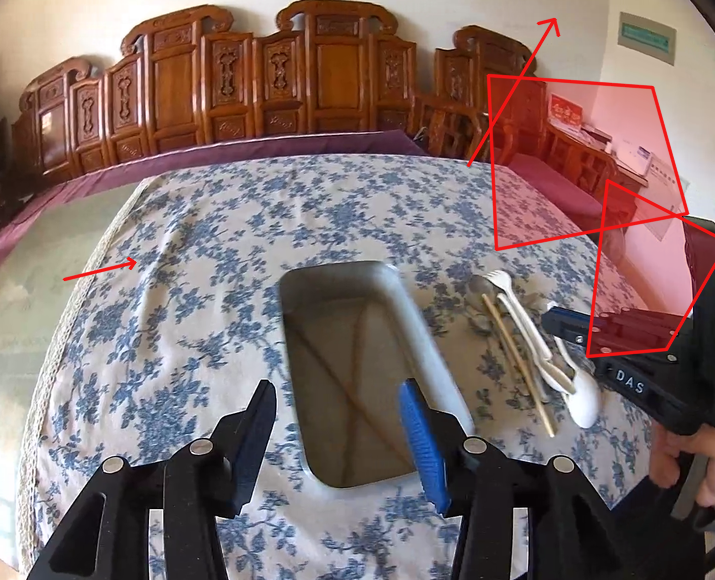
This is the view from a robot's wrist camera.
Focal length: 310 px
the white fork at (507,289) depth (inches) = 14.0
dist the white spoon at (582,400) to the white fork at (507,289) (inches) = 6.4
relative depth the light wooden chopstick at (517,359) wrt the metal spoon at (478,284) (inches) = -2.7
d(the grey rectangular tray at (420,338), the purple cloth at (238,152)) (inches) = 40.3
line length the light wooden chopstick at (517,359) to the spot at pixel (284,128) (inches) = 48.6
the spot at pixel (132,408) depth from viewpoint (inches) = 8.7
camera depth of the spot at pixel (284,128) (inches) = 45.5
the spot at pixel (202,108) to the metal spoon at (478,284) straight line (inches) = 49.7
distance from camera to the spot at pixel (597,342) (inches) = 6.2
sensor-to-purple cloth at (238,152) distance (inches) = 39.1
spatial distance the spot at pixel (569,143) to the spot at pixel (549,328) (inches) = 61.4
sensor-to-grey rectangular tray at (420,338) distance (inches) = 10.6
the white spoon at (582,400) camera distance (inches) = 10.0
